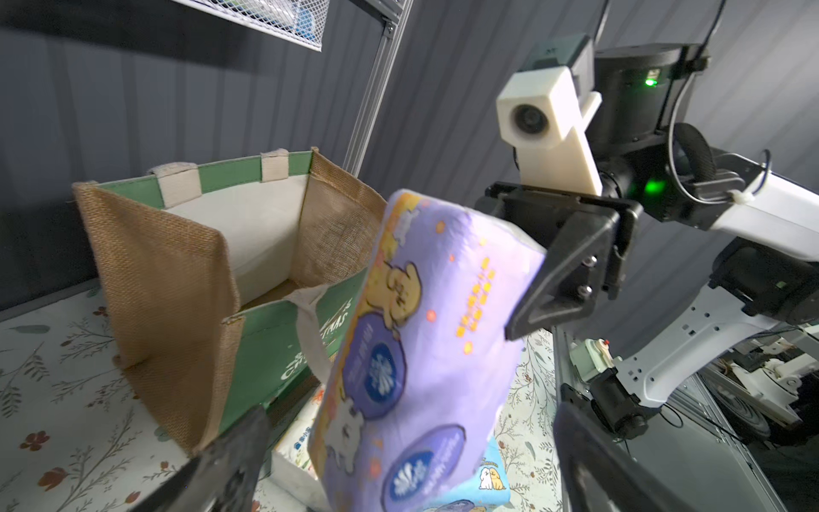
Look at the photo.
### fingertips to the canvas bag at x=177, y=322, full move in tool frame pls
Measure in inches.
9.2 left, 3.9 down, 6.6 forward

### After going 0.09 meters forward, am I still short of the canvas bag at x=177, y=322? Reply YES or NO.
YES

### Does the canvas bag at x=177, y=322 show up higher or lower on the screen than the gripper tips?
higher

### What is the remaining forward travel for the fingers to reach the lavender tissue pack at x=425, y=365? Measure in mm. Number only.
18

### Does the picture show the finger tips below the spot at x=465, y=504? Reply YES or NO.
NO

